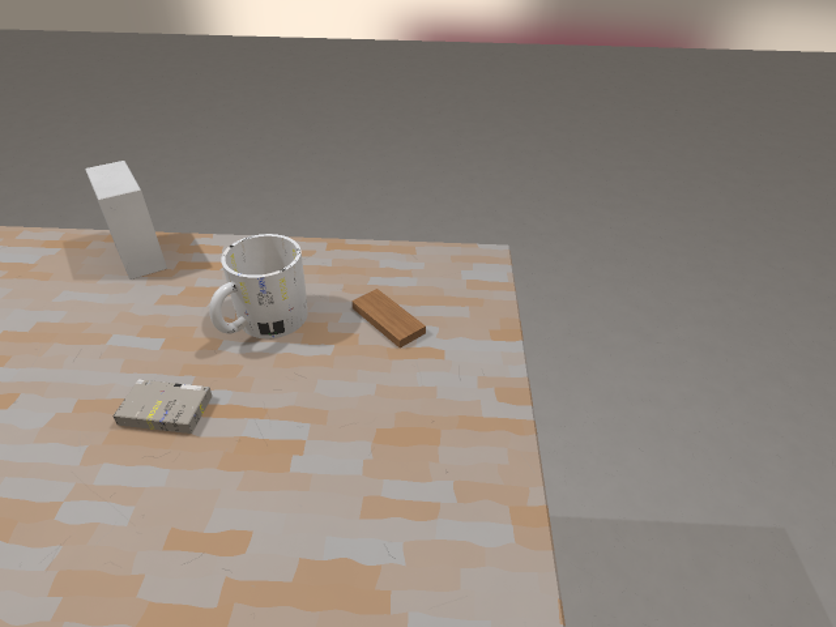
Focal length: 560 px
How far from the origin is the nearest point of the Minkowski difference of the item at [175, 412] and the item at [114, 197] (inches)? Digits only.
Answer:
6.9
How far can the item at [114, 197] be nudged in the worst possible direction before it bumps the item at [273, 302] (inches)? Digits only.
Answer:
4.7
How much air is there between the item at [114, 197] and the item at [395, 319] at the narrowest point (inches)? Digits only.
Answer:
8.7
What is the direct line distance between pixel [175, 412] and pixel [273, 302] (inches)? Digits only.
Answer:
4.9
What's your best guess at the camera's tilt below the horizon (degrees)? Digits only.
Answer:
40
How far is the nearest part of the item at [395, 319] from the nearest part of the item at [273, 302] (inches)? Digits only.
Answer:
1.8
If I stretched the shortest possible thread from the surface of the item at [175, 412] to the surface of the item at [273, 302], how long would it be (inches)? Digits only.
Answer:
2.2
